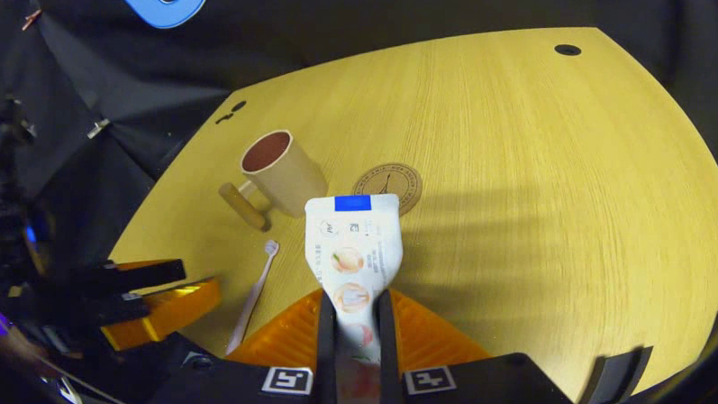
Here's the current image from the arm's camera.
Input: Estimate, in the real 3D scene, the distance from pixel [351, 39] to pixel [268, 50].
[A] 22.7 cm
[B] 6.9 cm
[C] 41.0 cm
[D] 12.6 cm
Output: [A]
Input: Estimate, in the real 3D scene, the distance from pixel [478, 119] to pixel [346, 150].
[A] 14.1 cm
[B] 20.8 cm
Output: [B]
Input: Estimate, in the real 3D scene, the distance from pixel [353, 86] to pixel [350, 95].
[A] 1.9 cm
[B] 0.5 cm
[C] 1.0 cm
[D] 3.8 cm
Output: [D]
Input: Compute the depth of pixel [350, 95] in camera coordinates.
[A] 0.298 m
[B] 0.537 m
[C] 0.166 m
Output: [B]
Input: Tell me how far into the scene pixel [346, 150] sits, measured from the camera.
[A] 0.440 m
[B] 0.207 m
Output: [A]
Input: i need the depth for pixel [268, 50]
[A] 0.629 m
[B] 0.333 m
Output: [A]
